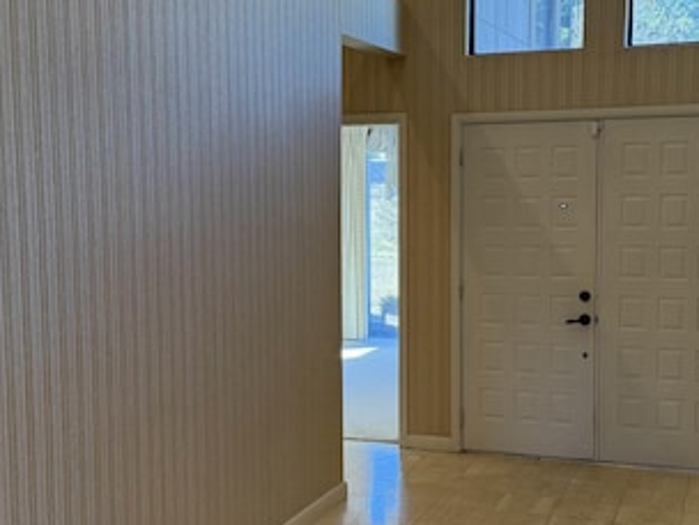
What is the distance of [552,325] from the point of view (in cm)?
610

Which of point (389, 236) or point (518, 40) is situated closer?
point (518, 40)

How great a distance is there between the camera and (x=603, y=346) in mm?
5999

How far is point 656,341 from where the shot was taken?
5.90 m

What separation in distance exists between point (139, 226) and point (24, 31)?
0.83 meters

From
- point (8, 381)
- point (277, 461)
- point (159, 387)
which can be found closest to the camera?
point (8, 381)

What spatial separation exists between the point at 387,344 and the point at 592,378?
552 centimetres

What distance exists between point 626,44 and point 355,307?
634 cm

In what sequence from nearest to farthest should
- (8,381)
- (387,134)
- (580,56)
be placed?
(8,381) < (580,56) < (387,134)

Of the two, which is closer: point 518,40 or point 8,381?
point 8,381

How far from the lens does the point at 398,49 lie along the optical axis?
6099 millimetres

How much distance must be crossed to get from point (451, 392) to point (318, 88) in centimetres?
232

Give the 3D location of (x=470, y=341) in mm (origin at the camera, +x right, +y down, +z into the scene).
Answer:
(758, 498, 6289)

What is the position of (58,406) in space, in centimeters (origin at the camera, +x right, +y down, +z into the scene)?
(-91, 45, 316)

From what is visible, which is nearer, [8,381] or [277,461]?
[8,381]

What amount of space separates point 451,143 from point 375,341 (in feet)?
18.8

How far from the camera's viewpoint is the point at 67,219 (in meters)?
3.19

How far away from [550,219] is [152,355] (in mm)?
3147

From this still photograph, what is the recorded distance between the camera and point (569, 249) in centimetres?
603

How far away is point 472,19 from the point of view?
6102 millimetres

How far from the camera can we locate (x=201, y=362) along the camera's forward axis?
3979 millimetres

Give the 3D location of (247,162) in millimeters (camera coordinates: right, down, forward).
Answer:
(-437, -427, 4298)

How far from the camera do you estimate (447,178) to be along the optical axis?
245 inches
